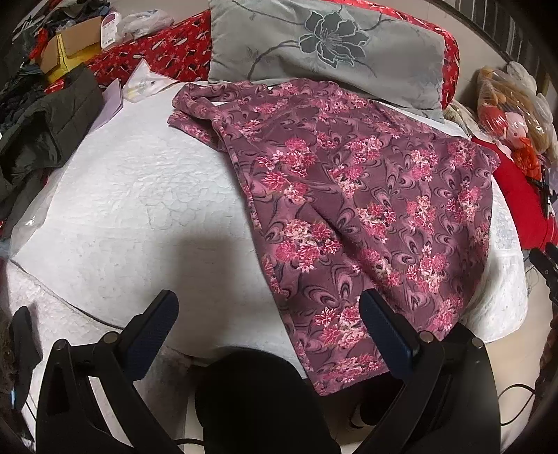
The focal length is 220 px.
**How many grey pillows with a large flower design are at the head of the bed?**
One pillow

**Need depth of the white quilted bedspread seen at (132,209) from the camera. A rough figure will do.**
24 cm

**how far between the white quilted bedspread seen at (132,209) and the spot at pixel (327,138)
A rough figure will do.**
29 cm

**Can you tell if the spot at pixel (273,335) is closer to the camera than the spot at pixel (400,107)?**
yes

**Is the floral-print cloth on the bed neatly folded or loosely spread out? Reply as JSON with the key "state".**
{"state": "loosely spread out"}

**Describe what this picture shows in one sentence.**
Black gripper fingers reach toward a mauve floral-print piece of clothing lying on a white-covered bed, with a grey flowered pillow, red patterned fabric and bags around it.

